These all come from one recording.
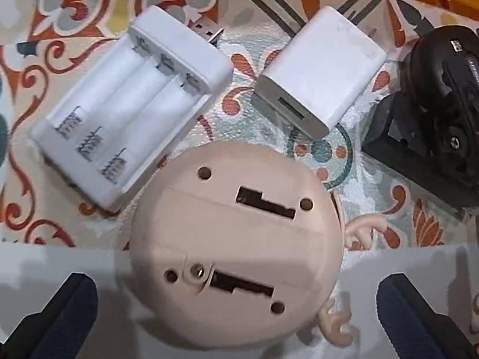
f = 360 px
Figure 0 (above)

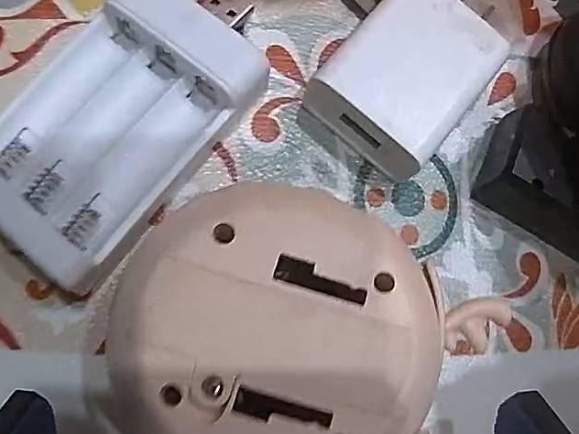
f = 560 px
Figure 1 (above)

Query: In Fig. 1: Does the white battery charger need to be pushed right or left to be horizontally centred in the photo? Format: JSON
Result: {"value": "right"}
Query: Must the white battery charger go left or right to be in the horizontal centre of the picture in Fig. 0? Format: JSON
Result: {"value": "right"}
